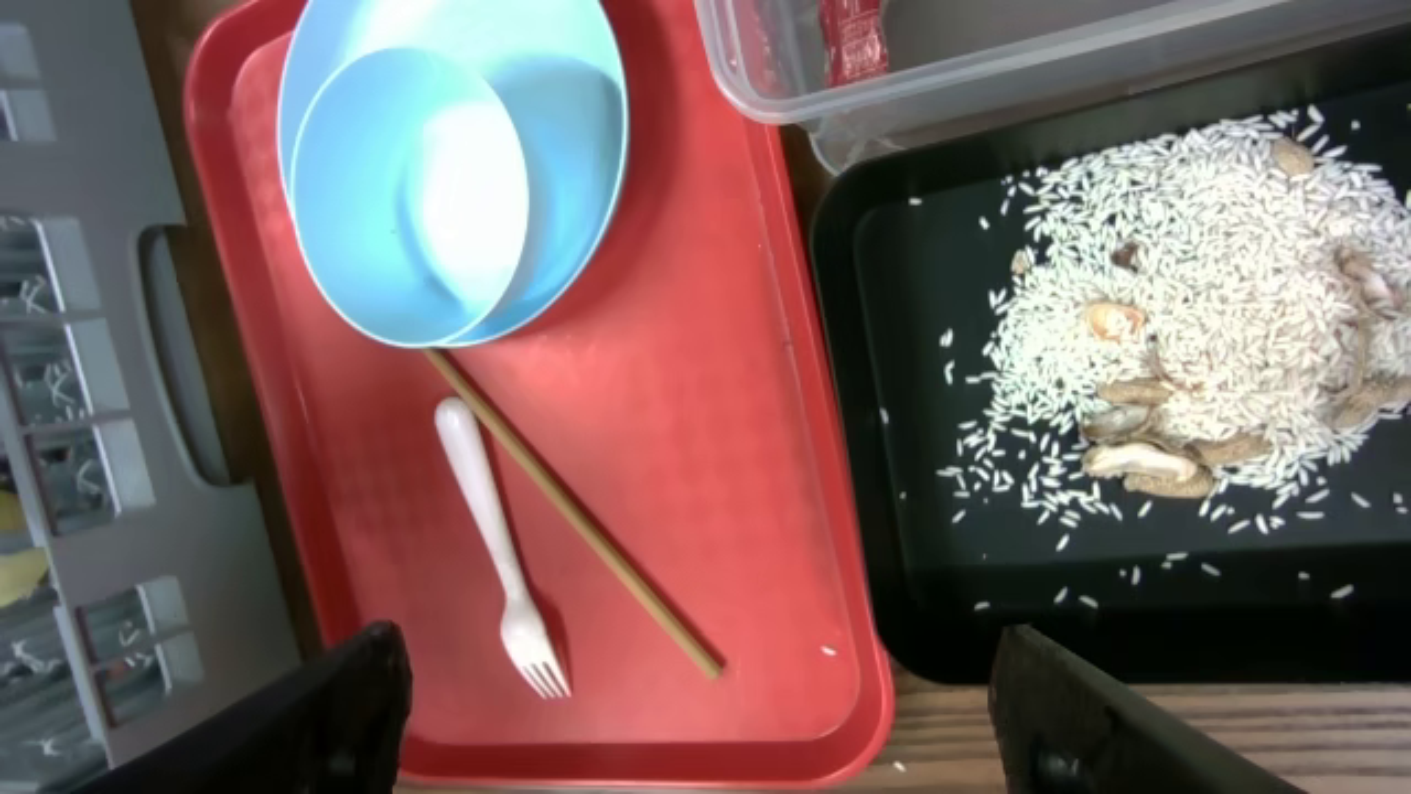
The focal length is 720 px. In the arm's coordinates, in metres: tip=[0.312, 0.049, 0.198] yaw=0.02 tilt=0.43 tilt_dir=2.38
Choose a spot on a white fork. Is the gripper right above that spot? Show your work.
White fork: at (521, 627)
Where the gripper would land: (850, 430)
Offset right in the picture ~ -0.156 m
Offset up in the picture ~ -0.112 m
Picture right, in the arm's axes = (cos(yaw), sin(yaw)) = (cos(0.02), sin(0.02)) = (1.000, 0.020)
Picture up, in the arm's axes = (-sin(yaw), cos(yaw)) = (-0.020, 1.000)
Move = offset right * picture right + offset up * picture up = -0.156 * (1.000, 0.020) + (-0.112) * (-0.020, 1.000) = (-0.154, -0.115) m
New position = tip + move = (0.312, 0.049) + (-0.154, -0.115) = (0.158, -0.066) m
Distance to move = sqrt((-0.154)**2 + (-0.115)**2) = 0.192 m
Lined up (within 0.02 m)? 0.192 >= 0.02, so no
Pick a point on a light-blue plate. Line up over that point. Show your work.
Light-blue plate: at (536, 45)
Where the gripper would land: (850, 430)
Offset right in the picture ~ -0.139 m
Offset up in the picture ~ 0.155 m
Picture right, in the arm's axes = (cos(yaw), sin(yaw)) = (cos(0.02), sin(0.02)) = (1.000, 0.020)
Picture up, in the arm's axes = (-sin(yaw), cos(yaw)) = (-0.020, 1.000)
Move = offset right * picture right + offset up * picture up = -0.139 * (1.000, 0.020) + 0.155 * (-0.020, 1.000) = (-0.142, 0.152) m
New position = tip + move = (0.312, 0.049) + (-0.142, 0.152) = (0.170, 0.201) m
Distance to move = sqrt((-0.142)**2 + 0.152**2) = 0.208 m
Already lined up (within 0.02 m)? 0.208 >= 0.02, so no
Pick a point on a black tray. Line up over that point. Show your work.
Black tray: at (1251, 625)
Where the gripper would land: (850, 430)
Offset right in the picture ~ 0.140 m
Offset up in the picture ~ -0.064 m
Picture right, in the arm's axes = (cos(yaw), sin(yaw)) = (cos(0.02), sin(0.02)) = (1.000, 0.020)
Picture up, in the arm's axes = (-sin(yaw), cos(yaw)) = (-0.020, 1.000)
Move = offset right * picture right + offset up * picture up = 0.140 * (1.000, 0.020) + (-0.064) * (-0.020, 1.000) = (0.141, -0.061) m
New position = tip + move = (0.312, 0.049) + (0.141, -0.061) = (0.453, -0.012) m
Distance to move = sqrt(0.141**2 + (-0.061)**2) = 0.154 m
Already lined up (within 0.02 m)? 0.154 >= 0.02, so no
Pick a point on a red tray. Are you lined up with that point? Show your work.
Red tray: at (664, 387)
Where the gripper would land: (850, 430)
Offset right in the picture ~ -0.084 m
Offset up in the picture ~ 0.009 m
Picture right, in the arm's axes = (cos(yaw), sin(yaw)) = (cos(0.02), sin(0.02)) = (1.000, 0.020)
Picture up, in the arm's axes = (-sin(yaw), cos(yaw)) = (-0.020, 1.000)
Move = offset right * picture right + offset up * picture up = -0.084 * (1.000, 0.020) + 0.009 * (-0.020, 1.000) = (-0.084, 0.007) m
New position = tip + move = (0.312, 0.049) + (-0.084, 0.007) = (0.228, 0.056) m
Distance to move = sqrt((-0.084)**2 + 0.007**2) = 0.084 m
Lined up (within 0.02 m)? 0.084 >= 0.02, so no
